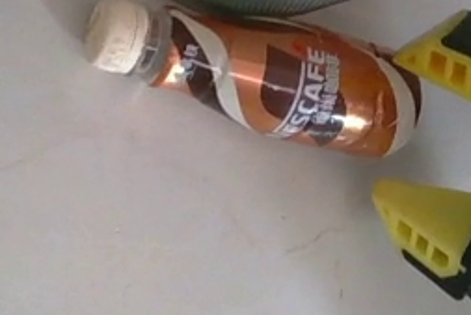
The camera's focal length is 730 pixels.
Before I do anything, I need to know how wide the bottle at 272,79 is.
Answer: 51 mm
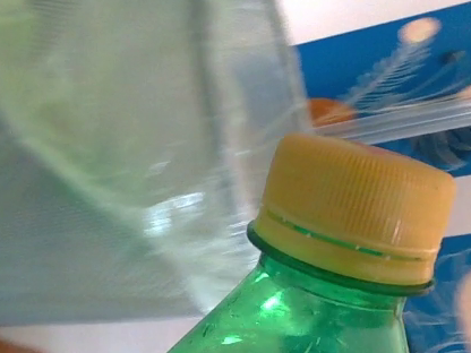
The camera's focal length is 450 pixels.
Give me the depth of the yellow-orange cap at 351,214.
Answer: 73 mm
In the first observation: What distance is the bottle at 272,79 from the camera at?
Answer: 329 mm
